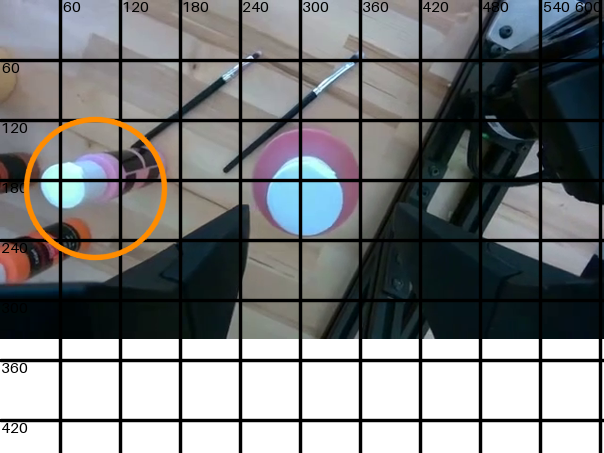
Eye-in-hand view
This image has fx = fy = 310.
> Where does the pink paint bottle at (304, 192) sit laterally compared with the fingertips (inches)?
Left: 0.4 inches.
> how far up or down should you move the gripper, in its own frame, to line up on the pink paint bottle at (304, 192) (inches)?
Up: 0.4 inches.
